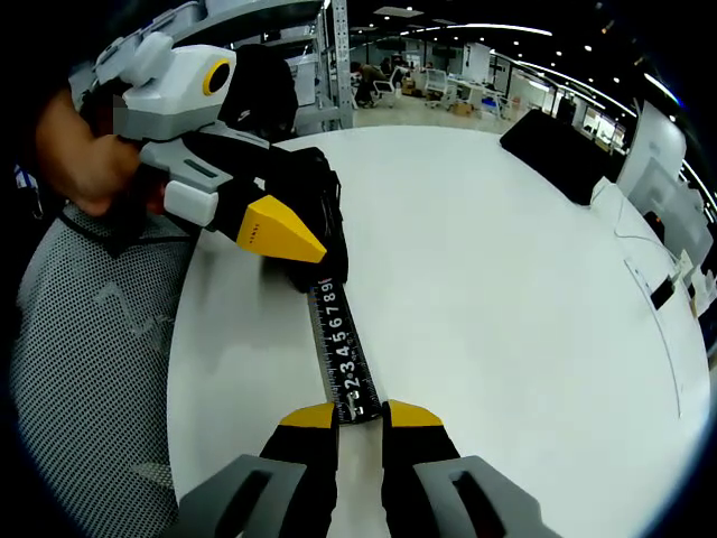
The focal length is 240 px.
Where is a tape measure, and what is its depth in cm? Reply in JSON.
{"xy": [342, 358], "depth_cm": 12.5}
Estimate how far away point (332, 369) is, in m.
0.121
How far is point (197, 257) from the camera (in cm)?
19.7
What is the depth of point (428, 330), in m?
0.145
